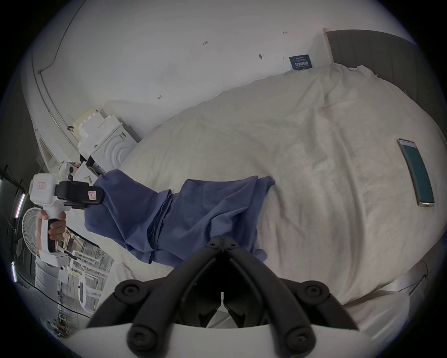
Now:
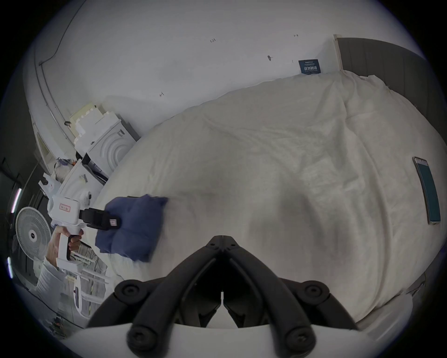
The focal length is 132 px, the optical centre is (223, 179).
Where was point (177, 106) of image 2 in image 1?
[175, 107]
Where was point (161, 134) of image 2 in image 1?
[160, 134]
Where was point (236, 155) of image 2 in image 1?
[220, 148]
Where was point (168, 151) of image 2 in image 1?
[166, 150]
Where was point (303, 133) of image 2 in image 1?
[280, 124]
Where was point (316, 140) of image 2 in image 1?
[291, 129]
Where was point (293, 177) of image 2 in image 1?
[266, 163]
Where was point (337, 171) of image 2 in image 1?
[307, 155]
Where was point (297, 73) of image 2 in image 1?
[288, 70]
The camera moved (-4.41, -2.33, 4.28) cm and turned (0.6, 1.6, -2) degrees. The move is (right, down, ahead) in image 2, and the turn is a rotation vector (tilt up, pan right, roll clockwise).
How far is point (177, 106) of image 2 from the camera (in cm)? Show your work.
In image 1: (175, 107)
Lens distortion: too large to triangulate
Depth: about 108.3 cm
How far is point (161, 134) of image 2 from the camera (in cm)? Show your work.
In image 1: (160, 134)
Lens distortion: too large to triangulate
Depth: about 79.6 cm
